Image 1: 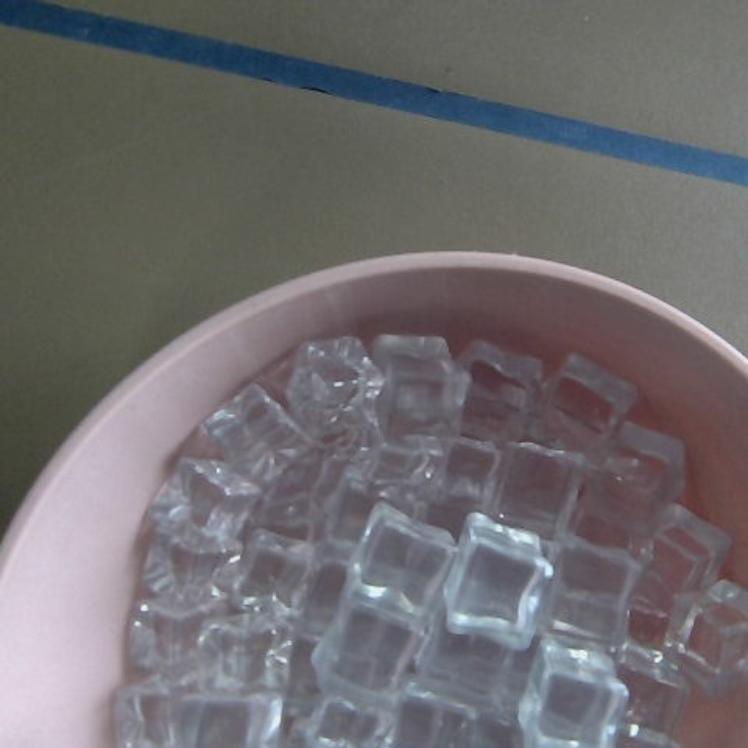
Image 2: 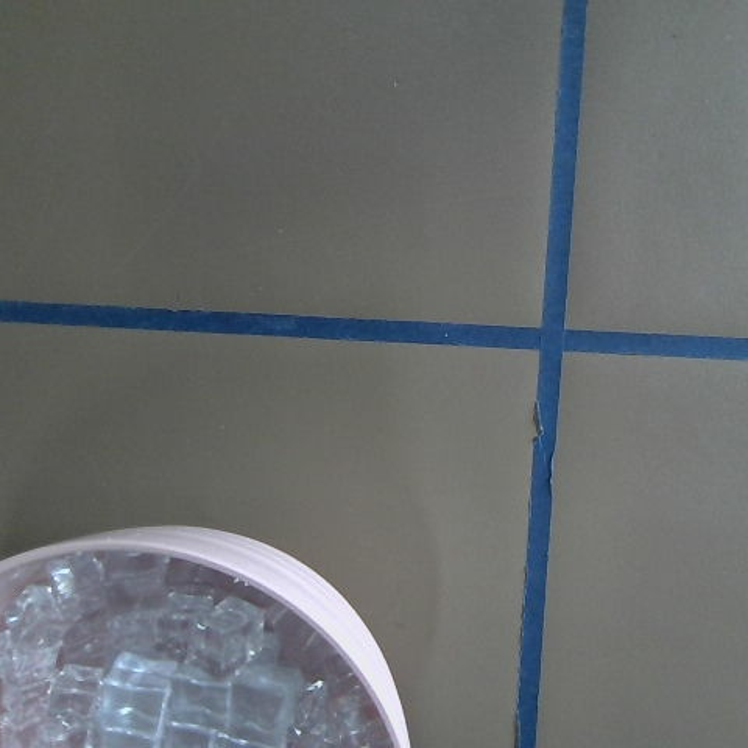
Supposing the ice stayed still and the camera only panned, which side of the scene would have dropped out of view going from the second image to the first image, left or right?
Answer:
Right
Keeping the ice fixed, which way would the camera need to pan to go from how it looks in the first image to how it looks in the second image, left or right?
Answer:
Right
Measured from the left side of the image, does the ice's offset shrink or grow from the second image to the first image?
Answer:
Grow
